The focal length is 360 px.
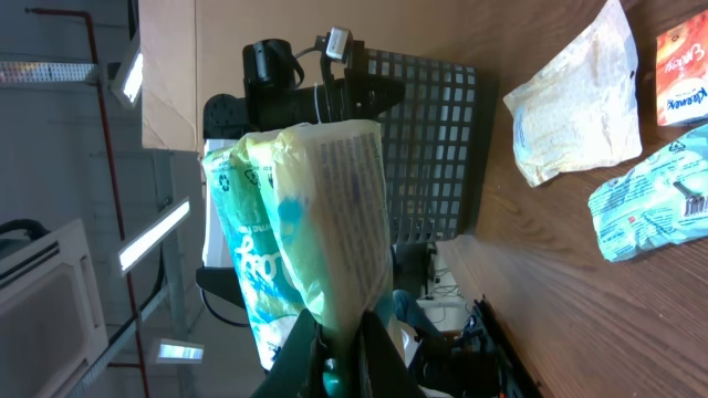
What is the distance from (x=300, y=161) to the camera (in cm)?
7.6

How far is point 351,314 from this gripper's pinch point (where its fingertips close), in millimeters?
13

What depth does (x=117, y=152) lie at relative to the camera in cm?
321.3

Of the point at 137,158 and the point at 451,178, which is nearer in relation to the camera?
the point at 451,178

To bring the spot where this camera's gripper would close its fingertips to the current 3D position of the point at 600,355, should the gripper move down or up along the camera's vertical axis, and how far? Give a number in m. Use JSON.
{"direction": "down", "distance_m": 0.126}

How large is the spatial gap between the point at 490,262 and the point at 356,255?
61.7 cm

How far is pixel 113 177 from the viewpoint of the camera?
125.83 inches

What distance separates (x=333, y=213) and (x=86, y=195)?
3.933m

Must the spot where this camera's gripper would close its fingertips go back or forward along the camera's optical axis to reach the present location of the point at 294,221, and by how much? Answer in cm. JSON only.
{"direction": "back", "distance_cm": 1.7}

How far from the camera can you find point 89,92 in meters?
3.016

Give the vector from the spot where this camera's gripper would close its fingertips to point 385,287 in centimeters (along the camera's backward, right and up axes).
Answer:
(-0.2, 1.0, 1.0)

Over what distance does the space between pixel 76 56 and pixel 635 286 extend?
382.1cm

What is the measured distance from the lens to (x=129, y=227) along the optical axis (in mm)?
3414

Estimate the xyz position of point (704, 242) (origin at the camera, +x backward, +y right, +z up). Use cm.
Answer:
(-26.7, 26.5, -3.4)

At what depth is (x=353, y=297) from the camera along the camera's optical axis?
85 millimetres

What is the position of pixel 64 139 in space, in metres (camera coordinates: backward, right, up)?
(-3.064, -2.470, 0.498)

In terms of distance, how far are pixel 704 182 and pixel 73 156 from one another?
3933 mm

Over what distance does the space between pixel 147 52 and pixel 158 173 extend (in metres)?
2.676

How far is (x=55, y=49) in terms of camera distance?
2.881 m

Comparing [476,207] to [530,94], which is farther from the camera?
[476,207]

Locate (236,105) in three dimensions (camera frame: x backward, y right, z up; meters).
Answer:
(-0.488, -0.156, 0.125)

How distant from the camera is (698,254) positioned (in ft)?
0.890

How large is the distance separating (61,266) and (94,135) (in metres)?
1.491

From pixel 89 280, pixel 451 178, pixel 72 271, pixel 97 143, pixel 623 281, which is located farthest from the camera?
pixel 97 143

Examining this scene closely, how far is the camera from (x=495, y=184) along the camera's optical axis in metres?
0.645

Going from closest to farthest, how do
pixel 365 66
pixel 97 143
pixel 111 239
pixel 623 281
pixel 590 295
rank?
pixel 623 281 < pixel 590 295 < pixel 365 66 < pixel 97 143 < pixel 111 239
